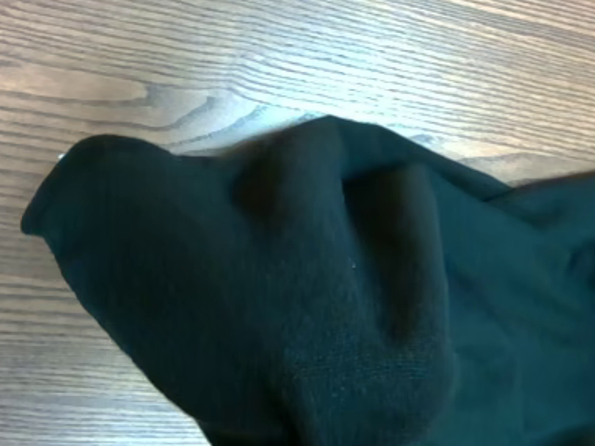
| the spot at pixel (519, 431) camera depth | 36.6 cm. |
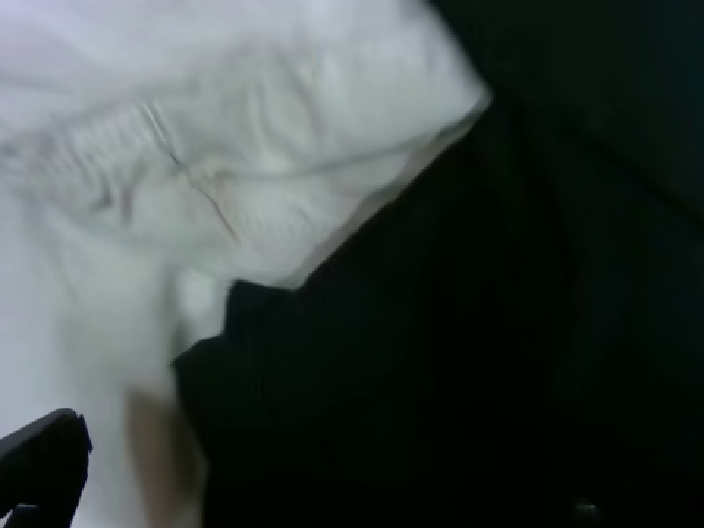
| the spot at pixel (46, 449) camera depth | 7.7 cm. |
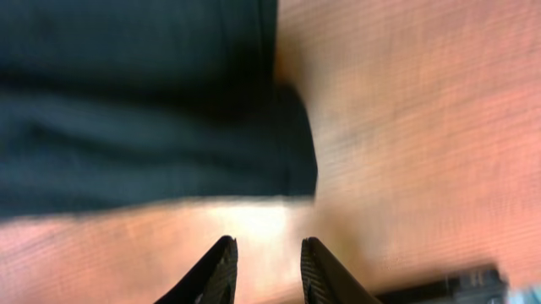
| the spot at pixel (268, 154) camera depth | 18.5 cm. |
